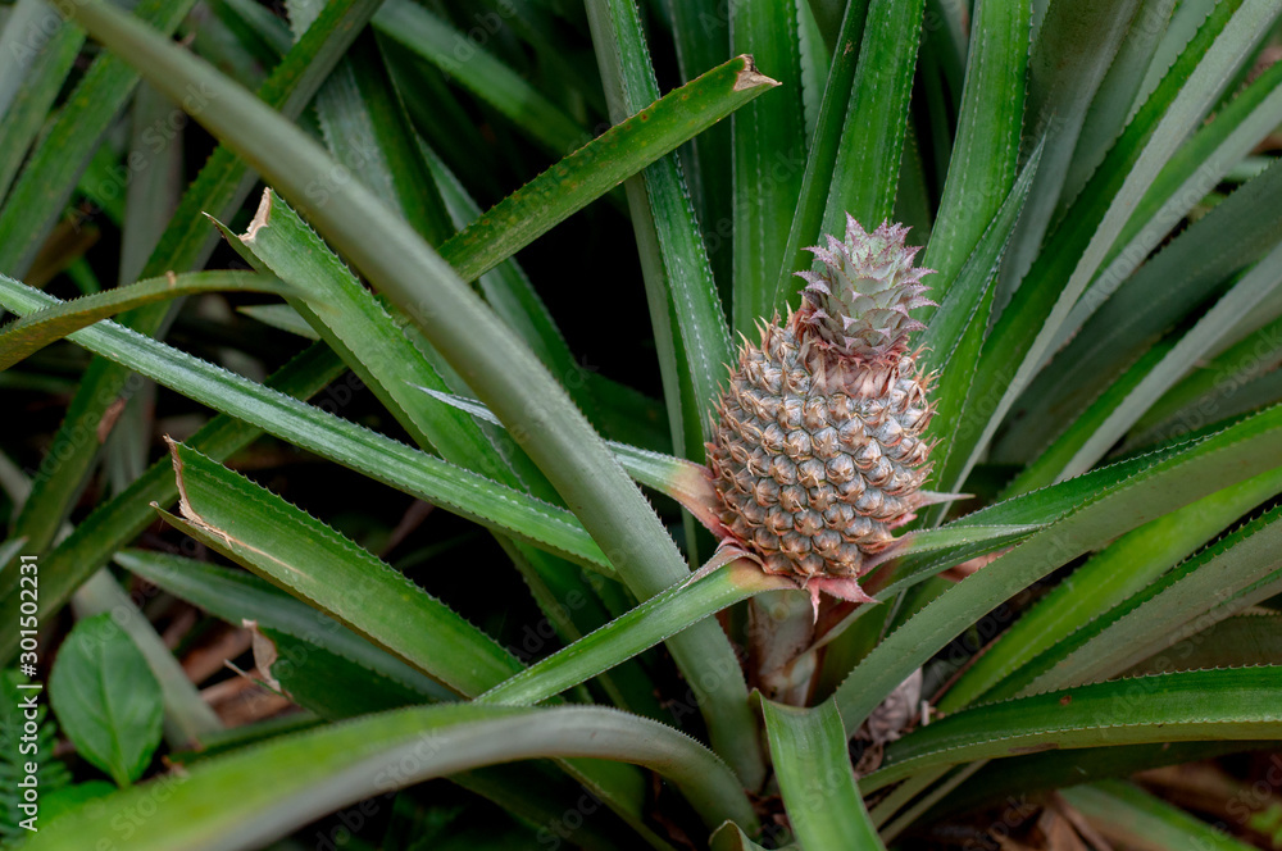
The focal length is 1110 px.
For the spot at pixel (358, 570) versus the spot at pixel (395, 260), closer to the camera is the spot at pixel (395, 260).
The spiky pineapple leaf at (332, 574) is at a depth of 22 inches.
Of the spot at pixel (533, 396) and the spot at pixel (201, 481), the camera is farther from the spot at pixel (201, 481).
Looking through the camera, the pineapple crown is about 21 inches away.
